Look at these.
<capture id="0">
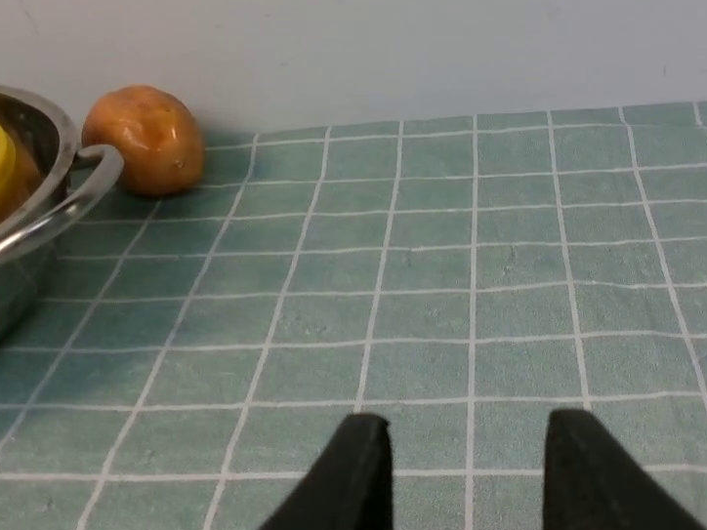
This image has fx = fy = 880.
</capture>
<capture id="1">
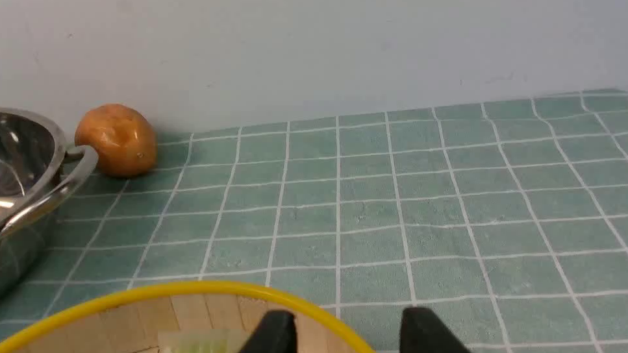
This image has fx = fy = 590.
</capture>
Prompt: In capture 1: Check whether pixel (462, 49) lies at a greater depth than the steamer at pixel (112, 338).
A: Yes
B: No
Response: A

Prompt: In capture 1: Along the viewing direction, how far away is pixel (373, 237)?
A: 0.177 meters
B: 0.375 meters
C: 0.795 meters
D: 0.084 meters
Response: B

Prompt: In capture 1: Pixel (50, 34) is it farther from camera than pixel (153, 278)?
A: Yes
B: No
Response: A

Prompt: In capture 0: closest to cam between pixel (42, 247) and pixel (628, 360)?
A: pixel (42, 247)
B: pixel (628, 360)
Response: B

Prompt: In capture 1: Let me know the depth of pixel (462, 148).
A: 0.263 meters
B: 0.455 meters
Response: B

